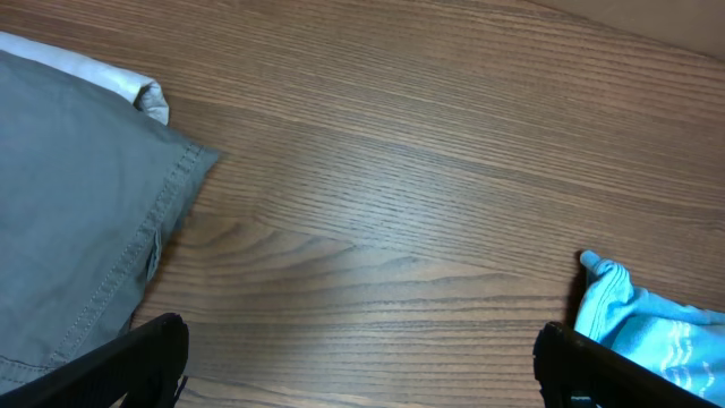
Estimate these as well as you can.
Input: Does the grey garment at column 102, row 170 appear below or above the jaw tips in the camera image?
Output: above
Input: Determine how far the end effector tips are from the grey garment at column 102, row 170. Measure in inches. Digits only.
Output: 8
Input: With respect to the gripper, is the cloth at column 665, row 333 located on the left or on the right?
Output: right
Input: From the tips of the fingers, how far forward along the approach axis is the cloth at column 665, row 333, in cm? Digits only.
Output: 16
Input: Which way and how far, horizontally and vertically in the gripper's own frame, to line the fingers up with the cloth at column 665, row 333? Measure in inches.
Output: right 10, down 6
